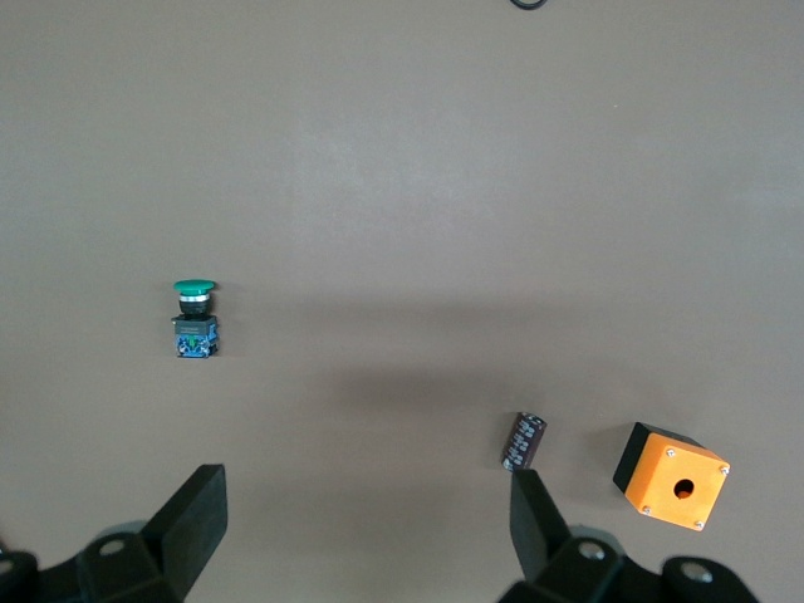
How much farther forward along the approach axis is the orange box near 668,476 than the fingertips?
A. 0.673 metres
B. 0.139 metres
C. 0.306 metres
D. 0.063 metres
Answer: C.
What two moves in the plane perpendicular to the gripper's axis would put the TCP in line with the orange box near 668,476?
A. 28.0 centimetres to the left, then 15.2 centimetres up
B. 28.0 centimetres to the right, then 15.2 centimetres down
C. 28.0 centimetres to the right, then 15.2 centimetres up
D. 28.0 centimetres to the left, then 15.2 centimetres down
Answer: B.
